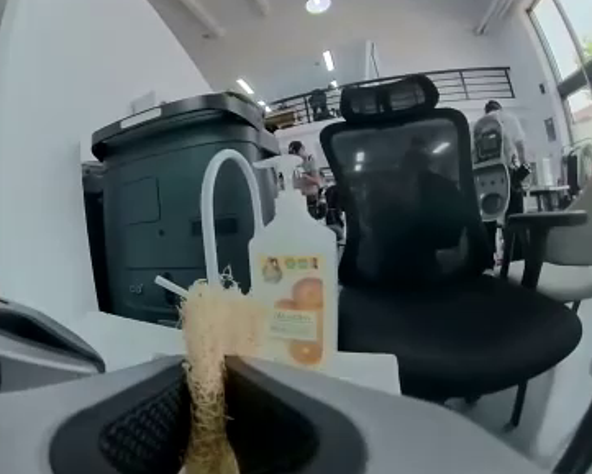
farther one between point <387, 271> and point <197, 22>	point <197, 22>
depth reading for the office chair at <435, 232> (inches)	32
more distant of point <132, 227> / point <245, 163>	point <132, 227>
point <140, 54> z-depth (inches)	69
depth at point <384, 161> (inches)	34
